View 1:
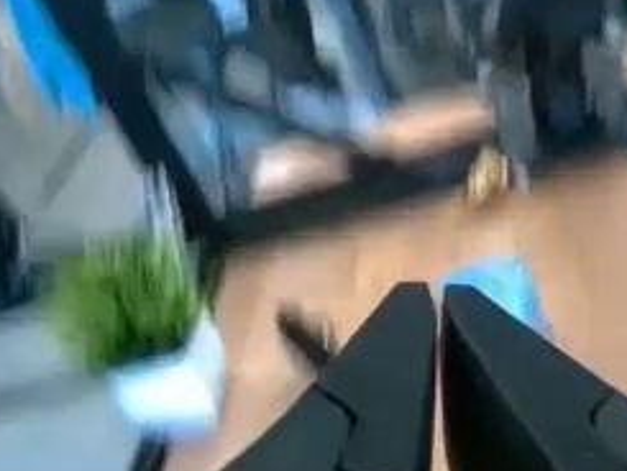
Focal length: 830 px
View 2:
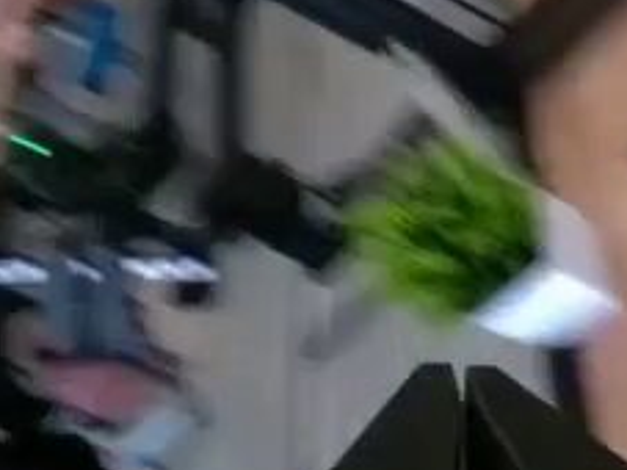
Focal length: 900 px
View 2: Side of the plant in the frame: right.
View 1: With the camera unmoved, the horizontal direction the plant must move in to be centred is right.
